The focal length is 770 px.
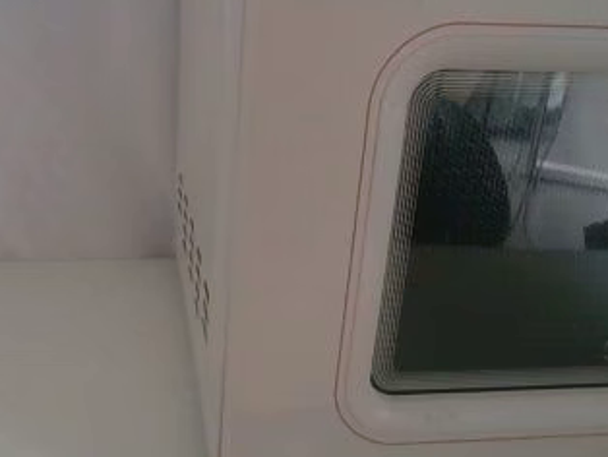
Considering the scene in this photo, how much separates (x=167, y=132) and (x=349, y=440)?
0.304 meters

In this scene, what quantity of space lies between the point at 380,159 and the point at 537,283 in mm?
90

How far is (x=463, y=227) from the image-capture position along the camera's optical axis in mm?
287

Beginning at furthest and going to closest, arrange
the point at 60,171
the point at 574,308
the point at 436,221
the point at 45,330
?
the point at 60,171 > the point at 45,330 > the point at 574,308 > the point at 436,221

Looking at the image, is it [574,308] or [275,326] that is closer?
[275,326]

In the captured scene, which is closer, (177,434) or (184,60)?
(177,434)

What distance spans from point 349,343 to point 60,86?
322 millimetres

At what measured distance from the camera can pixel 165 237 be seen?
57.0 cm

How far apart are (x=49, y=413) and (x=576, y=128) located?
0.953 feet

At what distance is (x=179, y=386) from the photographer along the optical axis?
43.5 cm

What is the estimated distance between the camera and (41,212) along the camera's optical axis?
542 millimetres

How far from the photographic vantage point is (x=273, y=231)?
0.263 metres

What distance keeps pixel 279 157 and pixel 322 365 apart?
0.082 m

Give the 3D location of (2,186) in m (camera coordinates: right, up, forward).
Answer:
(-0.215, 0.030, 0.528)

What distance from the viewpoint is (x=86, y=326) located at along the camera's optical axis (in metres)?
0.478

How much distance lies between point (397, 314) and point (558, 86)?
0.097m

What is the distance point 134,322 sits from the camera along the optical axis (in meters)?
0.491

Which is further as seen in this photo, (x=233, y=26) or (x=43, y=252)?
(x=43, y=252)

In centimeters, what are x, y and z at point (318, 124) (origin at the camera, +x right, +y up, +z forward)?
(0.4, 3.3, 25.1)

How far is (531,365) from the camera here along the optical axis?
31.6 cm

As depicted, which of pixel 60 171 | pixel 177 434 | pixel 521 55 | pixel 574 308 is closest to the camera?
pixel 521 55

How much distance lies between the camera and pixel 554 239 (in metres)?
0.301

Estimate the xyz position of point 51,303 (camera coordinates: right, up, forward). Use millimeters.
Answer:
(-169, -50, 499)
